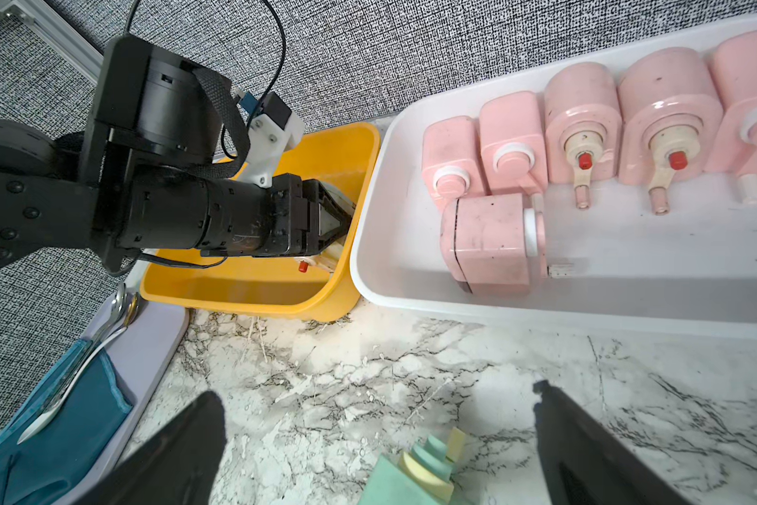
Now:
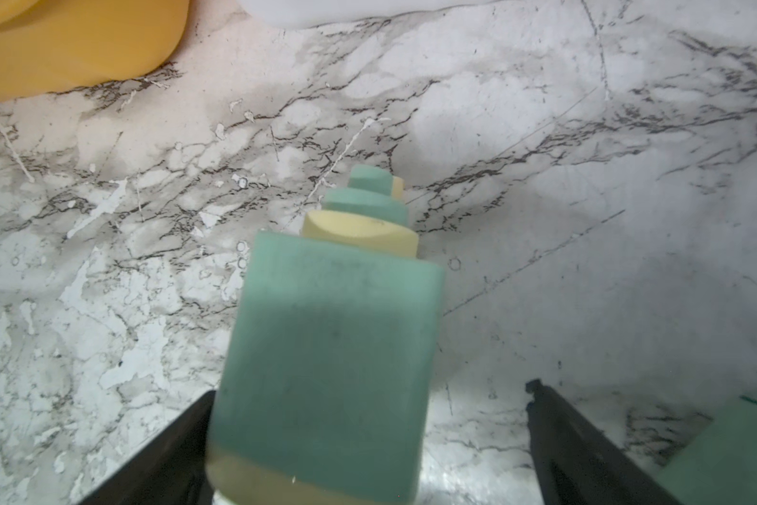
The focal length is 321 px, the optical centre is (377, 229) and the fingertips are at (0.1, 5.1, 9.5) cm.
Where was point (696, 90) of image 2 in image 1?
[670, 422]
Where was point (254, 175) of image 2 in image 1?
[378, 395]
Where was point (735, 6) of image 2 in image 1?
[697, 367]
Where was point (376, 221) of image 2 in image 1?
[432, 475]
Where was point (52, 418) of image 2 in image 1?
out of view
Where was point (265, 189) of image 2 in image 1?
[383, 406]
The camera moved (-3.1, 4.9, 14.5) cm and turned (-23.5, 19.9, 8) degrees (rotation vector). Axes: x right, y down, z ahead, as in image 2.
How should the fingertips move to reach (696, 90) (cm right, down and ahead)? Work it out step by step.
Match in image 1: (670, 422)
Lens distortion: small
With the camera's turn undone = (670, 422) rotated by (23.5, -19.9, -8) degrees = (500, 228)
Disparity in x = 500 - 696 = -196 px
Pixels from centre = 500 - 377 = 123 px
Depth = (focal length · move right - pixels from centre · move ahead) / disparity = (321 · (-3.1) - 123 · 14.5) / (-196) = (-995.1 - 1783.5) / (-196) = -2778.6 / (-196) = 14.2 cm
Right of the camera ≈ 14.2 cm
Down from the camera ≈ -5.7 cm
From the fingertips = (right, down, depth) - fingertips = (14.2, -5.7, 14.2) - (0.1, 5.1, 9.5) = (14.1, -10.8, 4.7) cm
Between the fingers? no
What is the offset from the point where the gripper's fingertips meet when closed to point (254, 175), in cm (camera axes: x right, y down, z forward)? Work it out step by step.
Match in image 1: (378, 395)
Lens distortion: small, but non-square pixels can throw off triangulation
Depth by eye ≈ 17.7 cm
Right of the camera ≈ -6.8 cm
Down from the camera ≈ -2.8 cm
From the fingertips = (right, down, depth) - fingertips = (-6.8, -2.8, 17.7) - (0.1, 5.1, 9.5) = (-6.9, -7.9, 8.2) cm
Between the fingers? no
